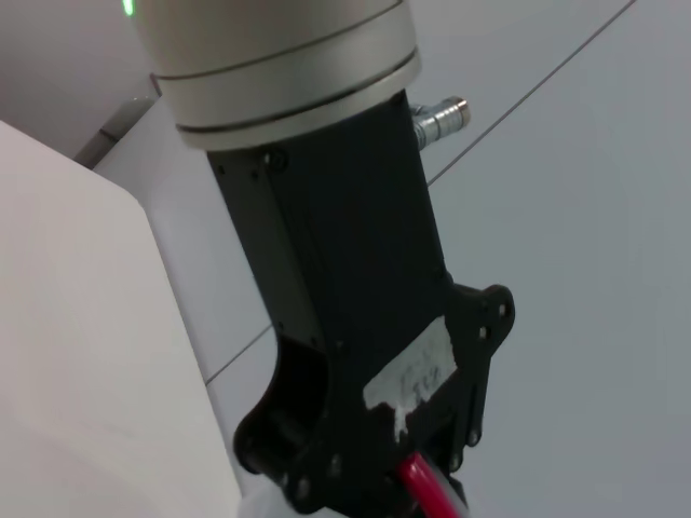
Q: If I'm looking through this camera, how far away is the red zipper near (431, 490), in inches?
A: 6.2 inches
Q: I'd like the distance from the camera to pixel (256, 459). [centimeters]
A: 14.4 centimeters
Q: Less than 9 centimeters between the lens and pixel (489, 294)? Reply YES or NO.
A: NO
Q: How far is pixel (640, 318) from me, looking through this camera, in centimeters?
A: 41.8 centimeters
